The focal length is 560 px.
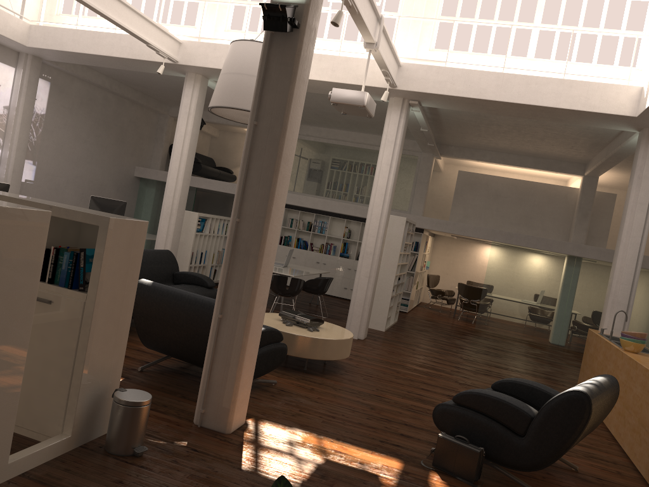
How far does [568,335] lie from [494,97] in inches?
340

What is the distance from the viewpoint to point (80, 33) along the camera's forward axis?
500 inches

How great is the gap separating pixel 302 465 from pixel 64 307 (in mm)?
2470

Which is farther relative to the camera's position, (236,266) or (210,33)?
(210,33)

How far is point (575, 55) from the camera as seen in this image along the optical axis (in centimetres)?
1097

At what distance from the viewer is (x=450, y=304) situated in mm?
19433

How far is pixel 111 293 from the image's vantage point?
467 cm

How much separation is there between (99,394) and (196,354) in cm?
172

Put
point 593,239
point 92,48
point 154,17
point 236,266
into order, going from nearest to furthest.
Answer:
point 236,266
point 92,48
point 154,17
point 593,239

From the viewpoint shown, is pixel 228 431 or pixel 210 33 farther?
pixel 210 33

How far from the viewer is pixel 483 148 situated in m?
16.9

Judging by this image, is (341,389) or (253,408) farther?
(341,389)

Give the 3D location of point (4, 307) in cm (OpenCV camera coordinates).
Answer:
(-207, 41, 362)

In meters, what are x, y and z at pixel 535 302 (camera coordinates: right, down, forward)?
(6.08, 1.70, 16.17)

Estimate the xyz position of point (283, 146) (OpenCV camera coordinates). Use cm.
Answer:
(-39, -93, 539)

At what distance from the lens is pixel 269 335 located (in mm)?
6863

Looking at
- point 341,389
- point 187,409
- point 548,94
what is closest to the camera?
point 187,409

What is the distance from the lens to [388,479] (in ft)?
16.8

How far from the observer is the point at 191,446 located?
5.03 meters

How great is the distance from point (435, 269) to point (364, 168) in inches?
214

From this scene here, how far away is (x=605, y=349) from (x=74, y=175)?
48.0 feet

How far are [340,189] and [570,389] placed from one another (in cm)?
1381

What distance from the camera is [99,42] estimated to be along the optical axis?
12.6 metres
